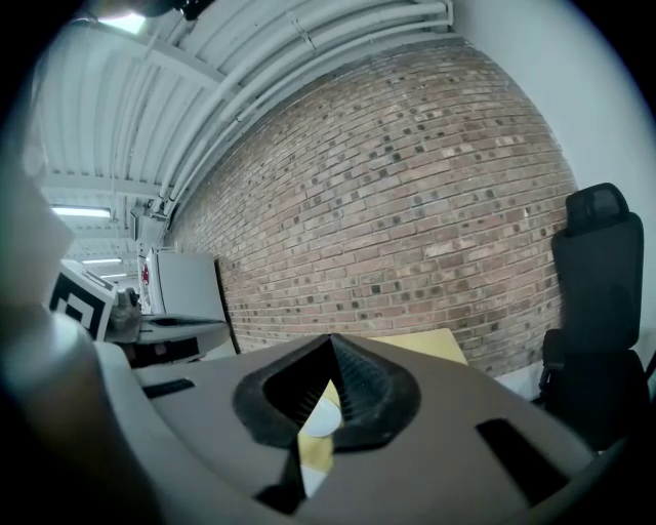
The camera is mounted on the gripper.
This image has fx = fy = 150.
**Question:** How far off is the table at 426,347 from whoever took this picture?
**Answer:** 0.492 m

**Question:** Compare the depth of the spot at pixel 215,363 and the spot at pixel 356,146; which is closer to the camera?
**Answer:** The spot at pixel 215,363

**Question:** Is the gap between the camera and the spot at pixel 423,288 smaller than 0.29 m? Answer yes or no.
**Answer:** No

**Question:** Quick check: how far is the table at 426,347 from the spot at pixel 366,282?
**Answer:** 0.387 m

